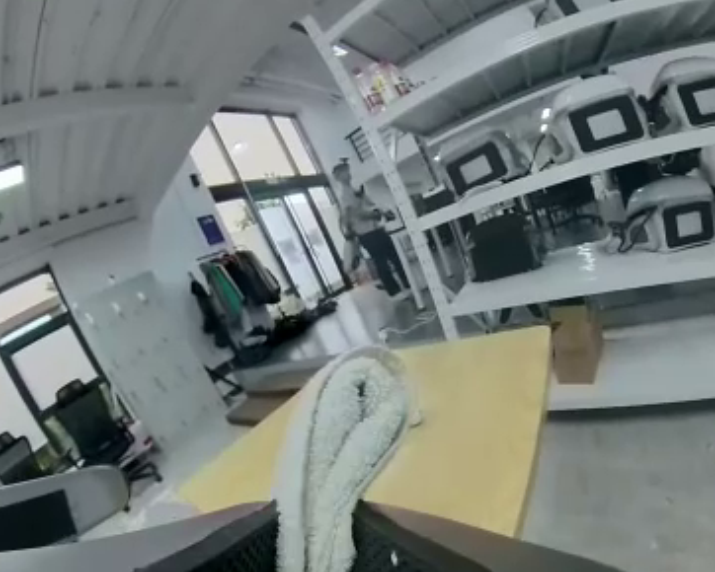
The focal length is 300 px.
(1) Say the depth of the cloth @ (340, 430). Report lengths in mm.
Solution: 91 millimetres
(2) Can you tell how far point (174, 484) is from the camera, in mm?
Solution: 1731 millimetres
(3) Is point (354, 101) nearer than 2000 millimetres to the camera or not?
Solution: yes
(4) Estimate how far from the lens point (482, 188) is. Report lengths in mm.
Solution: 1070 millimetres
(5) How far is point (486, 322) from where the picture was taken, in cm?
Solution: 169.0 centimetres
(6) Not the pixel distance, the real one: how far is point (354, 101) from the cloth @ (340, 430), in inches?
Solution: 50.3 inches
